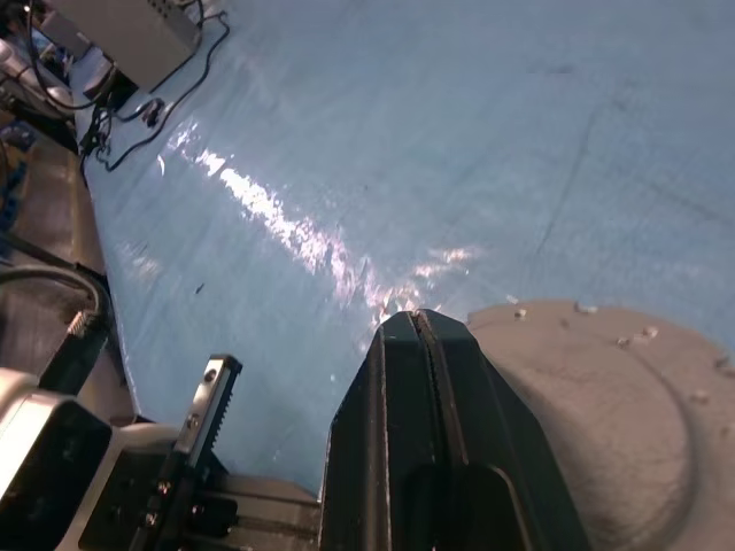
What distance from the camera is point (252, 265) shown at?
307 millimetres

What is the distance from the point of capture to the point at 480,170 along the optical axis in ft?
0.746

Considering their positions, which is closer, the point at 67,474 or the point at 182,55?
the point at 67,474

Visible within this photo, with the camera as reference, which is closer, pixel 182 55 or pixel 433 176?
pixel 433 176

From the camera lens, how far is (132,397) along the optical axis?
1.031 ft

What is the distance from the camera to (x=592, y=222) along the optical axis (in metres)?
0.180

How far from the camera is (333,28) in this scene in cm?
42.3

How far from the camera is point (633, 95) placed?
7.77 inches

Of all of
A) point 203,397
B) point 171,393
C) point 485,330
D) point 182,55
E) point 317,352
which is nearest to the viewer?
point 485,330

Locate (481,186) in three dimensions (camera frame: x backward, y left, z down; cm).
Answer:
(-22.2, -5.7, -4.6)

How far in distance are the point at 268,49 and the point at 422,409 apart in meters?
0.524

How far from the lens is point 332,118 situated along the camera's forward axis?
0.341m

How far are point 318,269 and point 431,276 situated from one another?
76 millimetres

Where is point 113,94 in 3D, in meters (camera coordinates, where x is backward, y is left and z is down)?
(-0.686, 0.386, -0.284)

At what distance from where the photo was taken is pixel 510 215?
8.04 inches

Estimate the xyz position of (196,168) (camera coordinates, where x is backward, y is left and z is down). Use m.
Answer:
(-0.452, 0.168, -0.112)

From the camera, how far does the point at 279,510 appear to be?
15.5 cm

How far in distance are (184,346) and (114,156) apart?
44.7 centimetres

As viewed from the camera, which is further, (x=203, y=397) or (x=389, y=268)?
(x=389, y=268)

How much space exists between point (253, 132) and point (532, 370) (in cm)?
37.9

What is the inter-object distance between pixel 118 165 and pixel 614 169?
63.1 centimetres

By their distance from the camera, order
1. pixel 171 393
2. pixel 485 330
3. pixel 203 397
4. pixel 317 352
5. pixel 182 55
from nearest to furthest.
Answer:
pixel 485 330
pixel 203 397
pixel 317 352
pixel 171 393
pixel 182 55

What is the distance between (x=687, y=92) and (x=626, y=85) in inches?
1.02
